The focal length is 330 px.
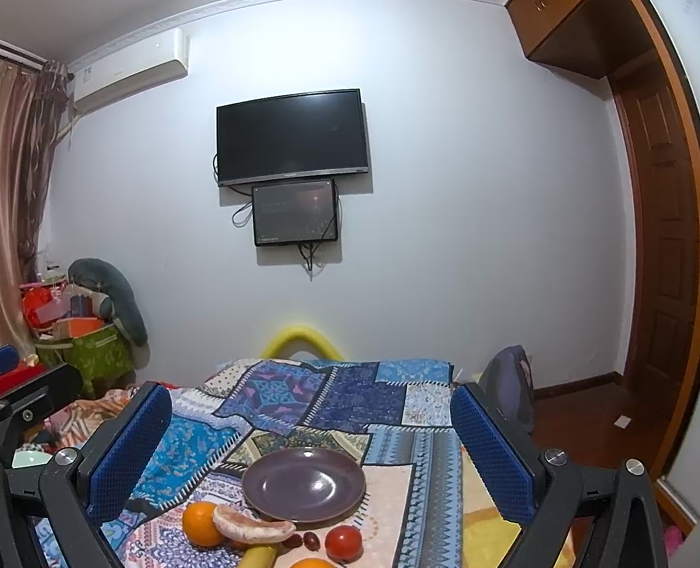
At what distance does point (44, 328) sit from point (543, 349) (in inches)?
106.94

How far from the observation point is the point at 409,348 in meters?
1.63

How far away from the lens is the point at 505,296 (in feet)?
5.24

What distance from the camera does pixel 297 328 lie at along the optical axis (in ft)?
5.24

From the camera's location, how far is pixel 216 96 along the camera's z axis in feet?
4.82

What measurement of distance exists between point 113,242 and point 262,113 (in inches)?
44.08

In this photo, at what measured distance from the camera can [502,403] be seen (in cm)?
137.6

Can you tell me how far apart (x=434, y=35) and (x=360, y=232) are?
4.069 ft

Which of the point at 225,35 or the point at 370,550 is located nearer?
the point at 370,550

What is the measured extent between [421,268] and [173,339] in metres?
1.36

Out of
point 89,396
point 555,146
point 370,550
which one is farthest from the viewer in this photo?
point 555,146

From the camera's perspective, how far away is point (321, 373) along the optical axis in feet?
2.85

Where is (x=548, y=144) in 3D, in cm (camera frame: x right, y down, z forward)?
(113.2, -77.5, 149.7)

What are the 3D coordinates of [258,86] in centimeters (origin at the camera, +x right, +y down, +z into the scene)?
(-44.7, -104.5, 146.7)

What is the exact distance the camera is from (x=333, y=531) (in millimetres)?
329

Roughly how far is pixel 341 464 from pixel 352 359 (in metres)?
1.13

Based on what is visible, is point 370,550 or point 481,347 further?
point 481,347

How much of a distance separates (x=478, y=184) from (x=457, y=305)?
0.61 meters

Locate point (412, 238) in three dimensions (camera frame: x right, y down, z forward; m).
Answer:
(0.299, -0.219, 1.563)

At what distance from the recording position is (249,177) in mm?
1459

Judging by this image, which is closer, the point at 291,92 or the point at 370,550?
the point at 370,550

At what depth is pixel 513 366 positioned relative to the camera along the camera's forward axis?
1430mm

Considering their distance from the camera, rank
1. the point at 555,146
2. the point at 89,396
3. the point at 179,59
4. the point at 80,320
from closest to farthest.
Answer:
the point at 89,396 < the point at 80,320 < the point at 179,59 < the point at 555,146
